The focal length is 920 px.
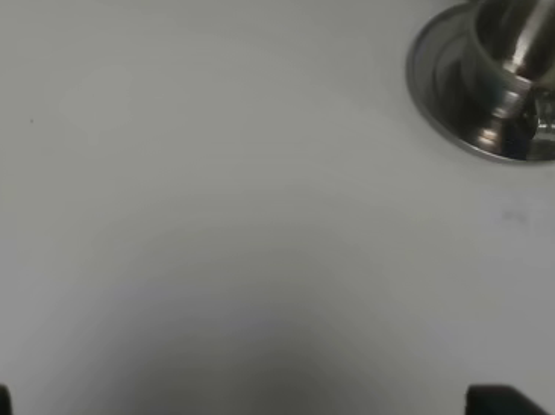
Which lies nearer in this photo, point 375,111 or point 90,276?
point 90,276

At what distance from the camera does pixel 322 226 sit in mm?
441

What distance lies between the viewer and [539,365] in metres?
0.415

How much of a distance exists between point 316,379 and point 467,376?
67 mm

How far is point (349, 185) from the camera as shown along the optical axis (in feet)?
1.495

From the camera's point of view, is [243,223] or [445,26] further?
[445,26]

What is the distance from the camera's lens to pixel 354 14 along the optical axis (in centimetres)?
52.1

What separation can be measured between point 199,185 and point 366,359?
0.115m

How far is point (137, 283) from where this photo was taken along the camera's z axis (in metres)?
0.409

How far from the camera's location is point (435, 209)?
0.455 meters

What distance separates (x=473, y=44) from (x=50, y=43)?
217 mm

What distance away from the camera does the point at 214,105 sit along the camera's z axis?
1.549ft

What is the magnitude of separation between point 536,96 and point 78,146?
22.1cm

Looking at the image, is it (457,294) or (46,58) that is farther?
(46,58)

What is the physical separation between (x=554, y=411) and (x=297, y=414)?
110 millimetres

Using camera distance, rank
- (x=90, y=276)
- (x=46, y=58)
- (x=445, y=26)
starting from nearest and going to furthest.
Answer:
(x=90, y=276)
(x=46, y=58)
(x=445, y=26)

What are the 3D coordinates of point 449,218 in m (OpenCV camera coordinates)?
(0.083, 0.005, 0.453)

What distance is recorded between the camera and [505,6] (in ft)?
1.533

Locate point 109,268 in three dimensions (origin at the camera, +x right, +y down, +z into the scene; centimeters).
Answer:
(-7.6, 2.8, 41.2)

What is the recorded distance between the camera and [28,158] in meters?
0.439

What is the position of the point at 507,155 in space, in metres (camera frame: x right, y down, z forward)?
(0.113, -0.026, 0.466)

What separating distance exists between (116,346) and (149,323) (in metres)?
0.018

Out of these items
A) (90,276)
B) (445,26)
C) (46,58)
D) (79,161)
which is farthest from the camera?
(445,26)
